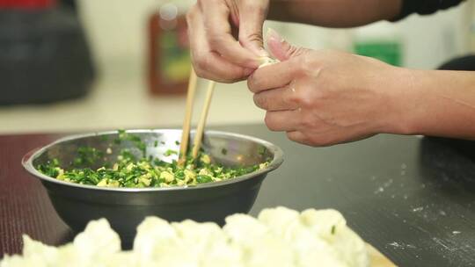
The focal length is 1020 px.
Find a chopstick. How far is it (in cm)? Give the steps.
Pixel: (187, 118)
Edge pixels: (181, 165), (192, 67)
Span in pixels = sqrt((192 - 181)^2 + (165 - 67)^2) = 99 px
Actual span ≈ 10.1 cm
Depth = focal length * actual span / span in pixels = 1020 * 10.1 / 99 = 104.1 cm
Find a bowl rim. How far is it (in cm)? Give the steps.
Pixel: (211, 184)
Edge pixels: (23, 165), (281, 160)
Span in pixels = sqrt((281 - 23)^2 + (165 - 160)^2) = 258 px
Actual span ≈ 23.8 cm
Depth = focal length * actual span / span in pixels = 1020 * 23.8 / 258 = 94.1 cm
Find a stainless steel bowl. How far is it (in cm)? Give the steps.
Pixel: (156, 198)
Edge pixels: (45, 186), (279, 165)
Span in pixels = sqrt((279 - 45)^2 + (186 - 165)^2) = 235 px
Actual span ≈ 20.4 cm
Depth = focal length * actual span / span in pixels = 1020 * 20.4 / 235 = 88.5 cm
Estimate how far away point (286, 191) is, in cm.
105.0
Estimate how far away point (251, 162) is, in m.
1.010
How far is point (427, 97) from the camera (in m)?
0.971
